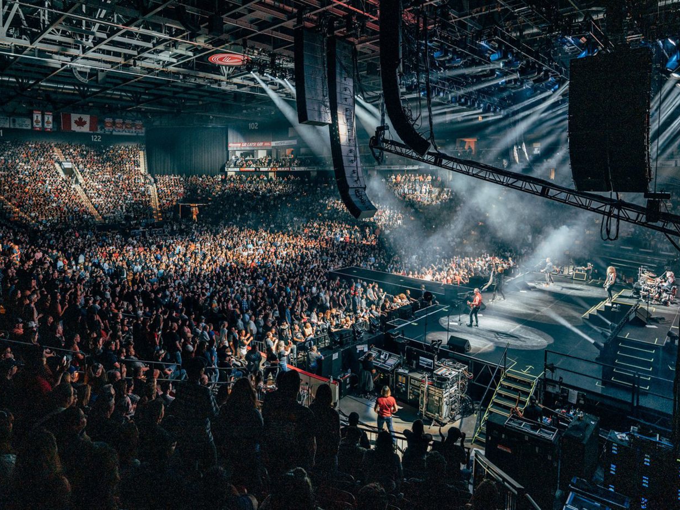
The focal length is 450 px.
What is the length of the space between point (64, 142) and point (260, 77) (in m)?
23.4

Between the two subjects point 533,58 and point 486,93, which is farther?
point 486,93

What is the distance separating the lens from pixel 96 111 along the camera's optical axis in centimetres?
2912

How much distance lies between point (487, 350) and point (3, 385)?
34.0ft

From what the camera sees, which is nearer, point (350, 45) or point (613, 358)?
point (350, 45)

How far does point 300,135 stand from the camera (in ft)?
109

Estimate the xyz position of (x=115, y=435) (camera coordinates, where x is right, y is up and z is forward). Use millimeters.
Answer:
(-1478, -1188, 2849)

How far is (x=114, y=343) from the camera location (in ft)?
21.8

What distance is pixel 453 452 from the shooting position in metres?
4.28

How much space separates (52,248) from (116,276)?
394 centimetres

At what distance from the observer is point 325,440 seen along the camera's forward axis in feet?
11.7

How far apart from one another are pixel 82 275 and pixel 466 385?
399 inches

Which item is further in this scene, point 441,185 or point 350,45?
point 441,185

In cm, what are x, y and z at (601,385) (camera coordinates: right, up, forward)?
(496, -248, 882)

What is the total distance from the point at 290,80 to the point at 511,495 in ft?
55.2

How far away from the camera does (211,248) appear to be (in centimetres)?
1839

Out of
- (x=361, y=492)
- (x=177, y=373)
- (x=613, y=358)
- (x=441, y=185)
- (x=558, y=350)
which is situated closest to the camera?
(x=361, y=492)

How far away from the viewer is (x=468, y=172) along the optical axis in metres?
9.04

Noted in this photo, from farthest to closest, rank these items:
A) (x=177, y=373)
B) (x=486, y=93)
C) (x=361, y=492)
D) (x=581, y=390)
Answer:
(x=486, y=93) > (x=581, y=390) > (x=177, y=373) > (x=361, y=492)

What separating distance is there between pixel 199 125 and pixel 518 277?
28314mm

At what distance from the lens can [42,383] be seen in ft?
12.2

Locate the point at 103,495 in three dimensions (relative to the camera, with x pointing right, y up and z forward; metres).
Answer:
(-1.23, -1.25, 2.25)

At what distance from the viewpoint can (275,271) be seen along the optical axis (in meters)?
14.8
